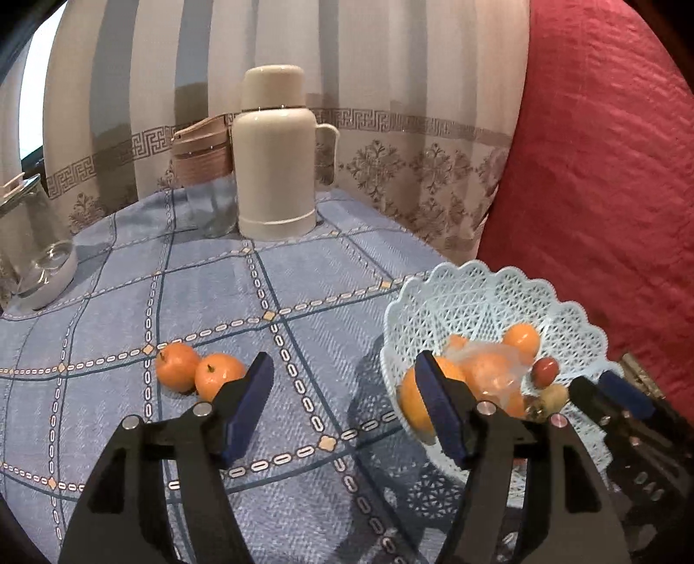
### Of the two, the tablecloth near 304,286 and pixel 439,263, which is closest to the camera?
the tablecloth near 304,286

### Less than 60 centimetres between the lens and the flask near 276,152? True or false?
true

### Measure the straight-line distance from the flask near 276,152 to the tablecloth near 304,286. No need to be exact. Say it as you would aloud.
eighteen centimetres

### Along the viewing direction, how far away is pixel 315,460? No need to be exact. Say it as you would aloud.
fourteen centimetres

### distance from pixel 403,161 to pixel 315,460? No need to be exact. Say it as you would aloud.
seventy-three centimetres

### Pixel 384,270 to pixel 439,263, how far? No need to be exact. Say it as you would aloud.
nine centimetres

### What's the distance from my viewpoint to pixel 493,401? No need to be exact. Say it as you would aloud.
twelve centimetres

